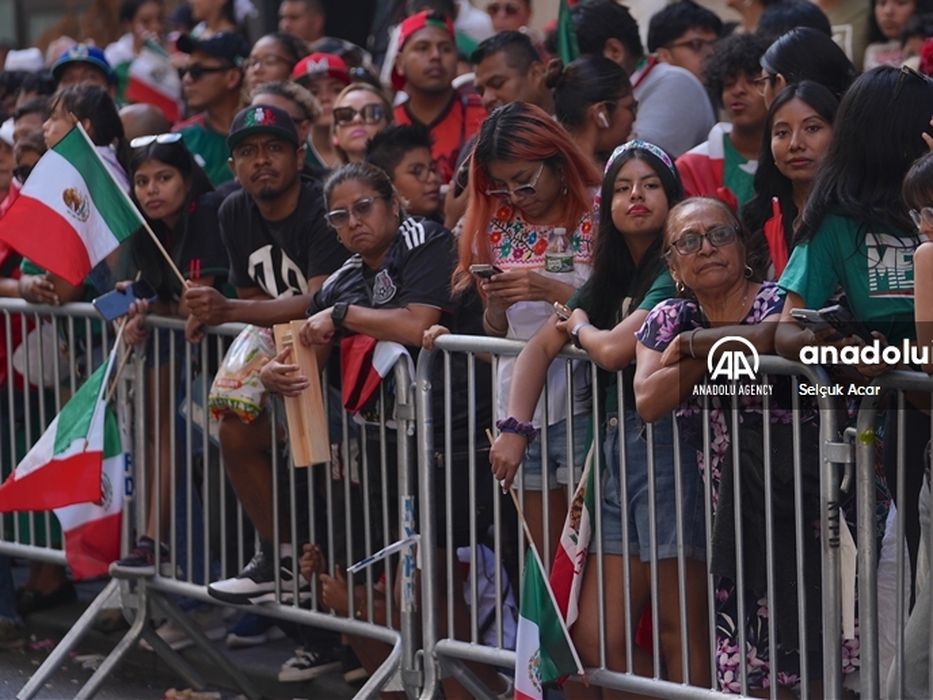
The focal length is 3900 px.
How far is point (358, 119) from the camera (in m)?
16.27
